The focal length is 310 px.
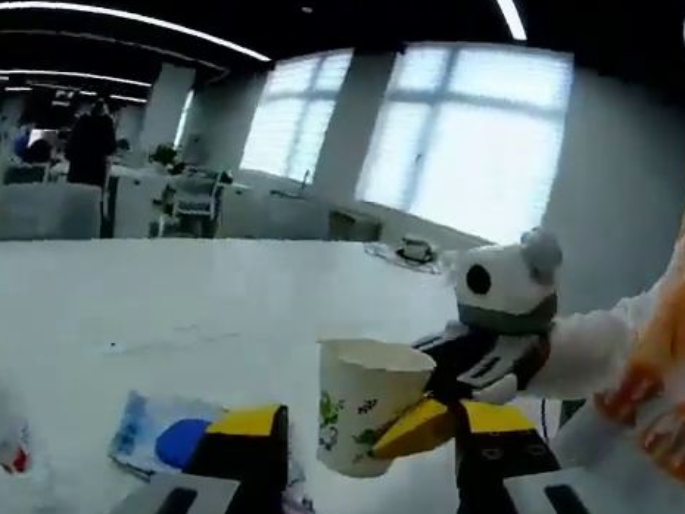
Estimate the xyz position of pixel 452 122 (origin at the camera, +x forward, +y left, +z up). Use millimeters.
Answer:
(2387, -924, 1167)

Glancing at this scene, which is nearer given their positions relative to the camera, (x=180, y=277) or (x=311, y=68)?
(x=180, y=277)

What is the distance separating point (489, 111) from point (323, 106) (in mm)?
1904

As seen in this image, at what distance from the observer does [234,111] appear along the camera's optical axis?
175.45 inches

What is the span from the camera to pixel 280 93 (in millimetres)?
3819

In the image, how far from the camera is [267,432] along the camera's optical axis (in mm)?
82

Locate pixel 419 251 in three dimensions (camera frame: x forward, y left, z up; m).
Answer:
(1.638, -0.410, 0.033)

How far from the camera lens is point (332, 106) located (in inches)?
127.16

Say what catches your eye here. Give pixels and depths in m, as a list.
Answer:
- packet (159, 429): 0.268 m
- tabletop (187, 302): 0.597 m

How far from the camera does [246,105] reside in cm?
428.6

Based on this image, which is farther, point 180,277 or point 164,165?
point 164,165

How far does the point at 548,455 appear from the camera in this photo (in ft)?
0.19

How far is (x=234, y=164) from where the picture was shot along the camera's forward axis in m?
4.34

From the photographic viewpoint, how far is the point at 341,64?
3.16 meters

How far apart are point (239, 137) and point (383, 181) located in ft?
8.90

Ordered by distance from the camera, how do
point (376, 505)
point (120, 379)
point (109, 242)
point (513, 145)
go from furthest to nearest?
point (513, 145)
point (109, 242)
point (120, 379)
point (376, 505)

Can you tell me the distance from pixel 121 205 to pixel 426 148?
2931 mm

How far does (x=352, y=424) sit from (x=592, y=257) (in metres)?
2.34
